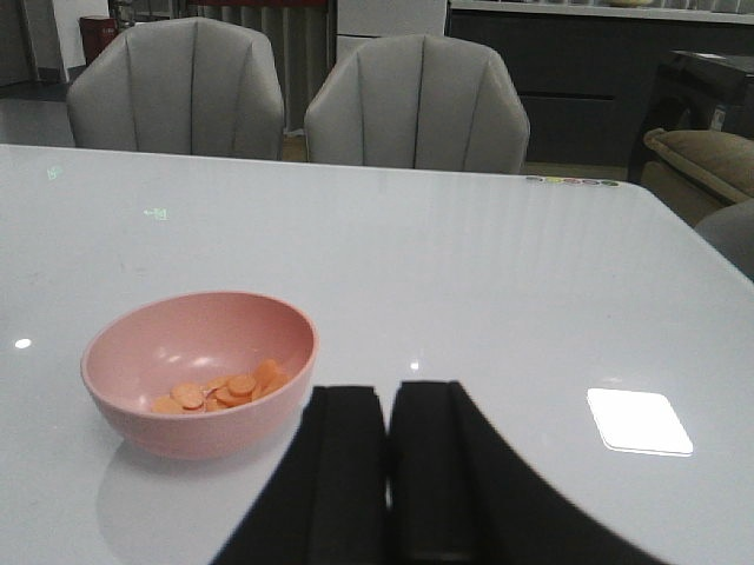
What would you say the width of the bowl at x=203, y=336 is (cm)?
roughly 12.3 centimetres

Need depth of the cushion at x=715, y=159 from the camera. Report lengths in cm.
About 136.4 centimetres.

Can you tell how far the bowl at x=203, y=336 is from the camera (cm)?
41.1 centimetres.

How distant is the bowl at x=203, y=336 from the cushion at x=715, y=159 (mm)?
My estimate is 1357 millimetres.

